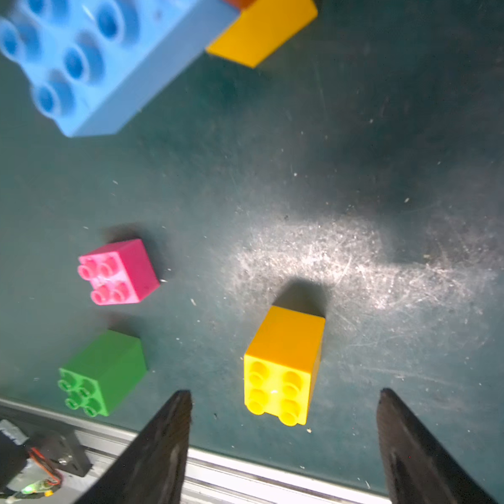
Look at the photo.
How far should I advance the hand so its fingertips are level with the yellow brick located at (282, 355)? Round it.
Around 3 cm.

Where does the pink brick located at (116, 268) sit laterally compared with the fingertips? Round it.
Left: 9 cm.

Which vertical adjustment, up or down in the camera picture, aims the jaws straight at the blue brick located at (100, 53)?
Up.

